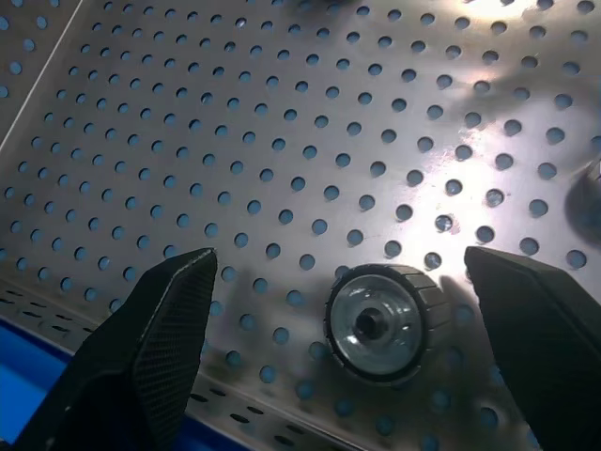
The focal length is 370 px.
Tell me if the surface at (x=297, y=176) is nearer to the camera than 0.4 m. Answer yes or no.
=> yes
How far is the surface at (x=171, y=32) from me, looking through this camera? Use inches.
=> 8.1
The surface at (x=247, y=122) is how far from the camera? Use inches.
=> 7.0
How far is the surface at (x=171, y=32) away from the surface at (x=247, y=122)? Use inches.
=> 3.2
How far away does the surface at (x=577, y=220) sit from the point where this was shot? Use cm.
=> 13.2
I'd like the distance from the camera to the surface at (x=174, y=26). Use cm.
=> 20.7
